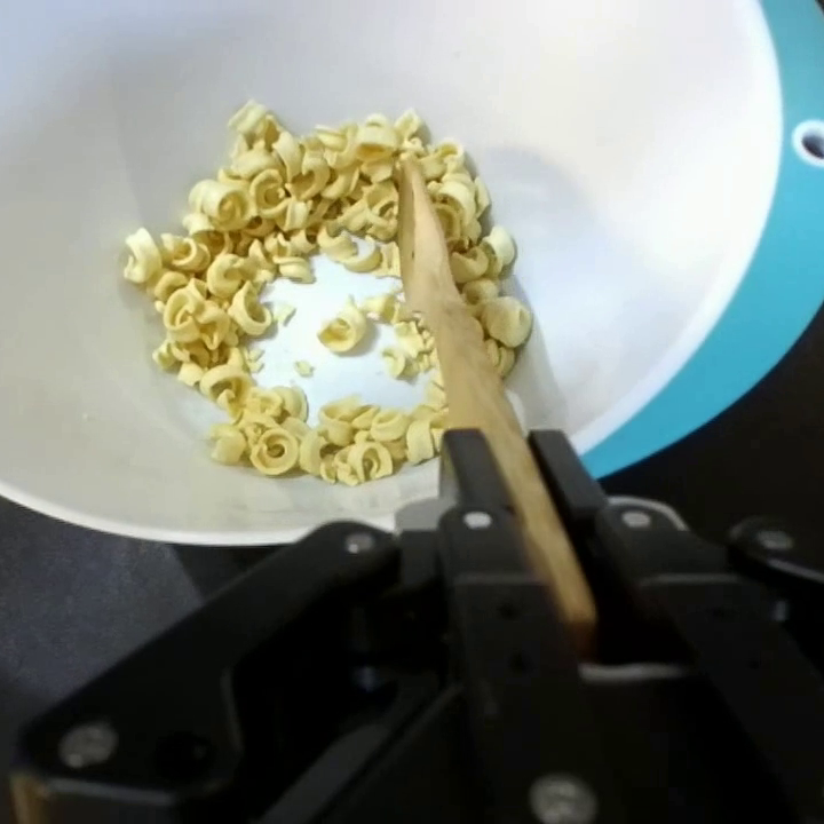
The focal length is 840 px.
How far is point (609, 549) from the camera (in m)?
0.122
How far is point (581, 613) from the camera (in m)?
0.125
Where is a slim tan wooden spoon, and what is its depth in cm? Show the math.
Location: (481, 410)
Edges: (449, 426), (508, 403)
Span in pixels = √((508 - 449)² + (426 - 403)²) = 63 px
Physical span ≈ 1.3 cm
Distance = focal length × physical span / span in pixels = 840 × 1.3 / 63 = 17.3 cm
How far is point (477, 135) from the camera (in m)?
0.373
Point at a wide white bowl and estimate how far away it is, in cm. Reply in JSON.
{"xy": [18, 135], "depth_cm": 33.2}
